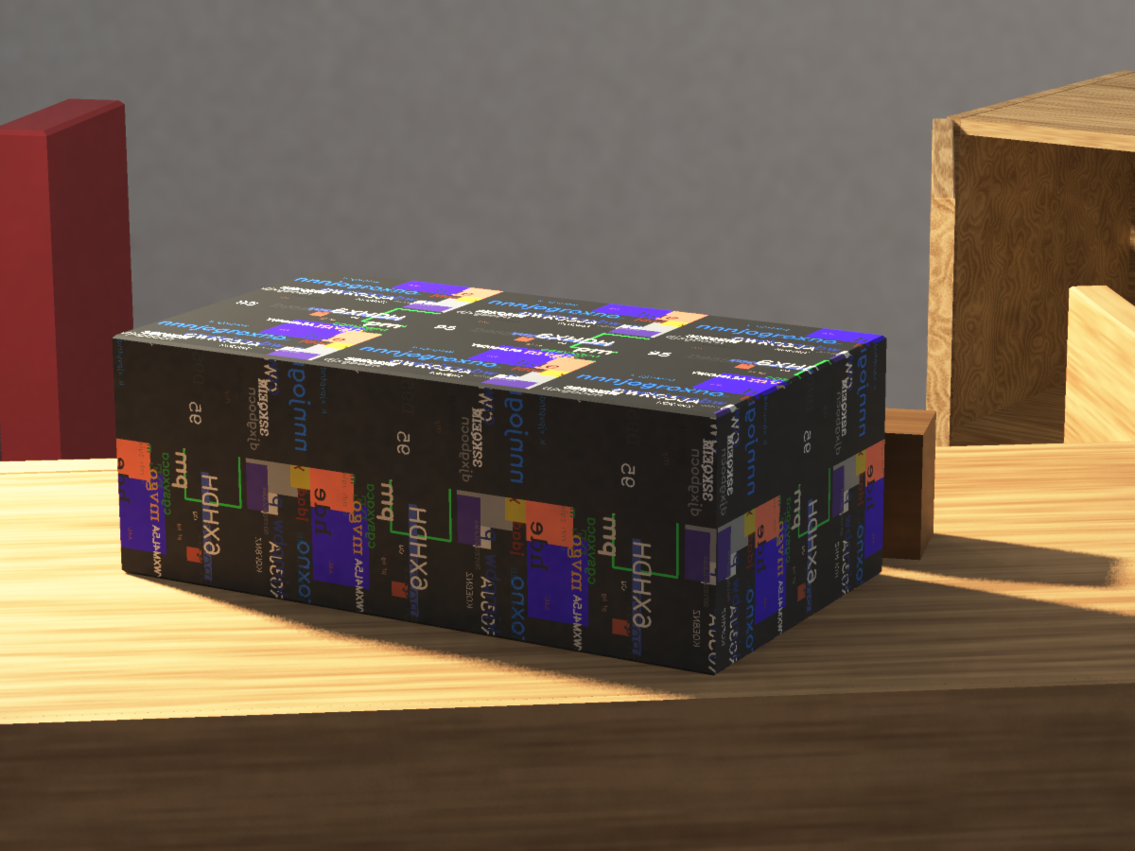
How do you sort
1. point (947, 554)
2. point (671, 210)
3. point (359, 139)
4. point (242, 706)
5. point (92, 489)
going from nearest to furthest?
point (242, 706)
point (947, 554)
point (92, 489)
point (671, 210)
point (359, 139)

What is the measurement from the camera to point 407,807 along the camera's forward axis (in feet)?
2.396

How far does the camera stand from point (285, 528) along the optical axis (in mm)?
797

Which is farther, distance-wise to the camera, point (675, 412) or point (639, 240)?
point (639, 240)

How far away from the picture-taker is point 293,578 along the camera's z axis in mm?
799

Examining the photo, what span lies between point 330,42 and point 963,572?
466.5 cm

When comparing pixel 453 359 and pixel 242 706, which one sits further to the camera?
pixel 453 359

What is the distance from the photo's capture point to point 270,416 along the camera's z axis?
0.792 m

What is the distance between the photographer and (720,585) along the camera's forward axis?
29.17 inches

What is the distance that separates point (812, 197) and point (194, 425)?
4.154 m

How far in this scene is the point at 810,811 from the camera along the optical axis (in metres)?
0.740

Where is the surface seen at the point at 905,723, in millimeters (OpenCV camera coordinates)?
(77, 68, 737)

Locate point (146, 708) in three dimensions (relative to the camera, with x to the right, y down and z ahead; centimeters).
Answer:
(-9.4, 6.3, 72.6)

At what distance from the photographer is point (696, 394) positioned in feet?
2.452

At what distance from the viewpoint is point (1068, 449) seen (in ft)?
3.084

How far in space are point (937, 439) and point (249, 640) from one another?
4.058ft

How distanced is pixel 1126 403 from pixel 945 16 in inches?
145.29
